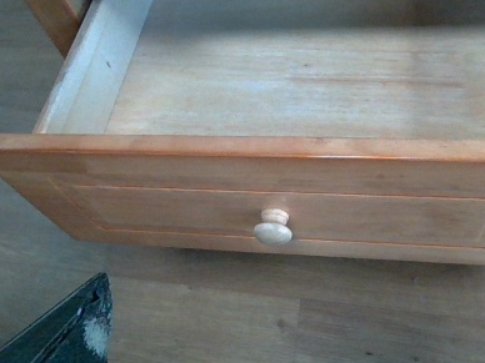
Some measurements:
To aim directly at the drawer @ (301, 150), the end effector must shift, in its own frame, down.
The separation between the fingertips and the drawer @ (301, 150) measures 17.0 centimetres.
